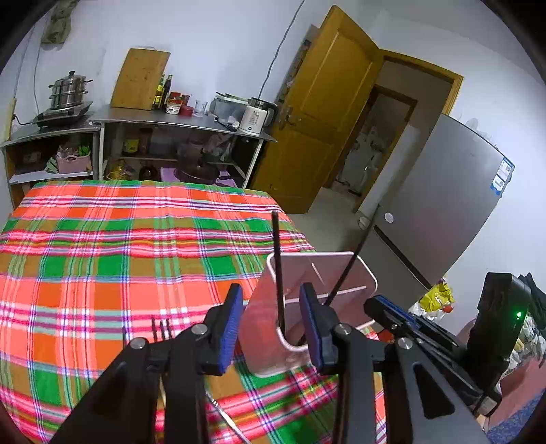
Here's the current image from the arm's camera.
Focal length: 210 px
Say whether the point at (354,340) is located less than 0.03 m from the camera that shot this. no
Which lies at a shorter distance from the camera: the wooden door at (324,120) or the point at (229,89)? the point at (229,89)
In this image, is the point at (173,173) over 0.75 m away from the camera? yes
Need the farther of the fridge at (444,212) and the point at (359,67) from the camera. the point at (359,67)
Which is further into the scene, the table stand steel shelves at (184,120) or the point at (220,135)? the point at (220,135)
